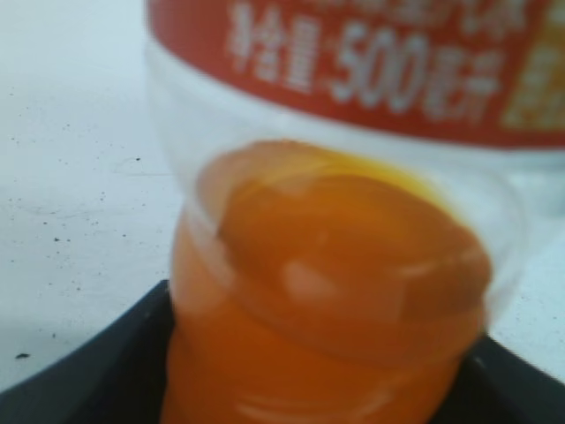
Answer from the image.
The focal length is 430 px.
**what depth is the spot at <553, 268> at**
8 in

**Measure how much further back the spot at <104, 144> is relative to the spot at <101, 287>.**
3 in

**The spot at <552, 401> is how far from the camera?**
3 in

